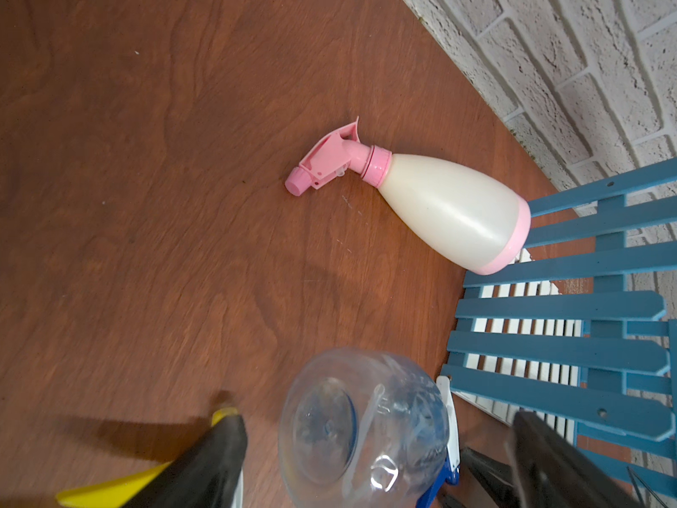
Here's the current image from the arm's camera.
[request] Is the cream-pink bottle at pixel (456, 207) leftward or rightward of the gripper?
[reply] Right, as far as I can tell.
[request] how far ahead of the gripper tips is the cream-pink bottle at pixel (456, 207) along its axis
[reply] About 17.5 cm, forward only.
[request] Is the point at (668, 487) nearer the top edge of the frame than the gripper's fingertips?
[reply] No.
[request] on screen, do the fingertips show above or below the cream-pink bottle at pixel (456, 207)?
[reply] The fingertips appear below the cream-pink bottle at pixel (456, 207) in the frame.
